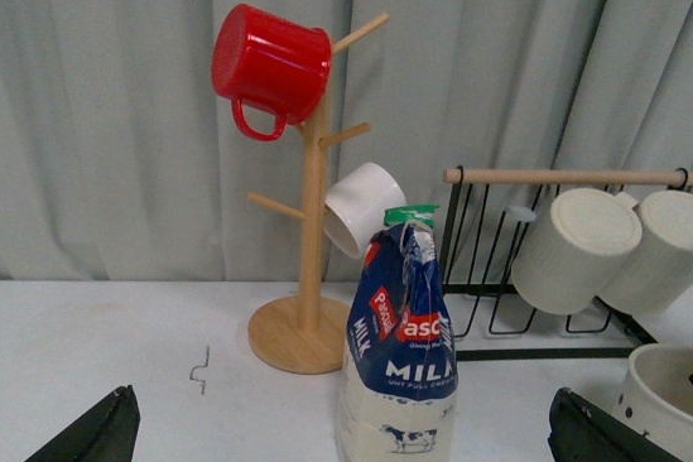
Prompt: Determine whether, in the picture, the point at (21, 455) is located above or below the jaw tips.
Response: Below

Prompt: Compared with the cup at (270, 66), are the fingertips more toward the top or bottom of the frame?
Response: Bottom

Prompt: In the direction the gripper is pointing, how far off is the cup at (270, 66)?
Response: 12.3 in

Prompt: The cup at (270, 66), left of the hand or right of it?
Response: Left

